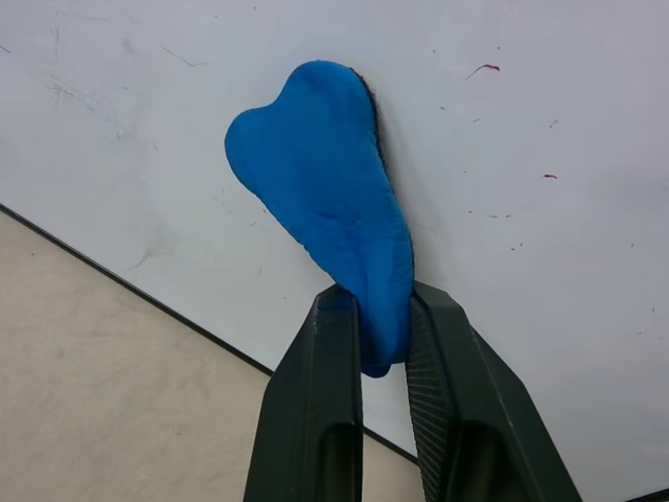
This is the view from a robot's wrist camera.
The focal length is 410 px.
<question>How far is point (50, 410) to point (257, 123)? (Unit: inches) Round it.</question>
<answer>7</answer>
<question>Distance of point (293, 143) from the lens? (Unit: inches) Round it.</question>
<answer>4</answer>
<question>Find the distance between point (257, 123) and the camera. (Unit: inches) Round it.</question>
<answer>4</answer>
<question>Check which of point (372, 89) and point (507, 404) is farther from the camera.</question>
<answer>point (372, 89)</answer>
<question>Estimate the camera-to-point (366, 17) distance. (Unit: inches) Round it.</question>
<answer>4</answer>
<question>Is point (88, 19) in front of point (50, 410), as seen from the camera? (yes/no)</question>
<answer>Yes</answer>
